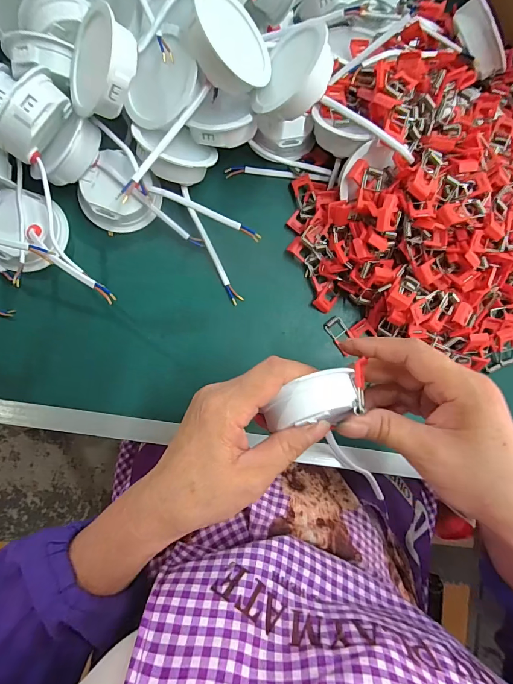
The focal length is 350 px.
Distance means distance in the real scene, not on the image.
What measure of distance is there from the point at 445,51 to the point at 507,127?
90mm

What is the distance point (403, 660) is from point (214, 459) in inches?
5.72

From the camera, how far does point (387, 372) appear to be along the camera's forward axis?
23.4 cm

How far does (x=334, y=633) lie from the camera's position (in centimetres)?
20.1

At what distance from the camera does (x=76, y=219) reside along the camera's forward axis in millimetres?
320

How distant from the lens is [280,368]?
0.661 feet

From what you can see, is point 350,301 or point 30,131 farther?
point 350,301

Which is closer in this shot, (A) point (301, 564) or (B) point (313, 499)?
(A) point (301, 564)

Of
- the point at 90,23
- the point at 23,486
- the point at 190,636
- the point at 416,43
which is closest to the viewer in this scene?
the point at 190,636

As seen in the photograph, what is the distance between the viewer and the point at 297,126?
325 mm

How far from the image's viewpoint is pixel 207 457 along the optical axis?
0.626 ft

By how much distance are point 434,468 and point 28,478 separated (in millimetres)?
1170

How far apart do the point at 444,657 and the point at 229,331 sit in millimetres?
264

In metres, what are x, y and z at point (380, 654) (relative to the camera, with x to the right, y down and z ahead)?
(0.065, 0.164, 0.183)

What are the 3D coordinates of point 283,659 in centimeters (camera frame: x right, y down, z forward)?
(1.4, 16.9, 18.6)

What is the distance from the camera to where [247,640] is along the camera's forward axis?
0.614 ft

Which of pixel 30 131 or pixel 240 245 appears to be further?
pixel 240 245

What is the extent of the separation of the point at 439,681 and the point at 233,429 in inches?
6.67

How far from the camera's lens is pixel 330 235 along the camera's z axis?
0.329 meters

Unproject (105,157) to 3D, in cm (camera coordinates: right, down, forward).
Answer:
(-12.9, -15.9, 30.0)

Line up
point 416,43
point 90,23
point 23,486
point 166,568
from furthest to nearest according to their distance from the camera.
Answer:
point 23,486 > point 416,43 > point 90,23 > point 166,568

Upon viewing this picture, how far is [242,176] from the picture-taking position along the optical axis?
33.9 cm

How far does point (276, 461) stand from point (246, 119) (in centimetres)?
26.5
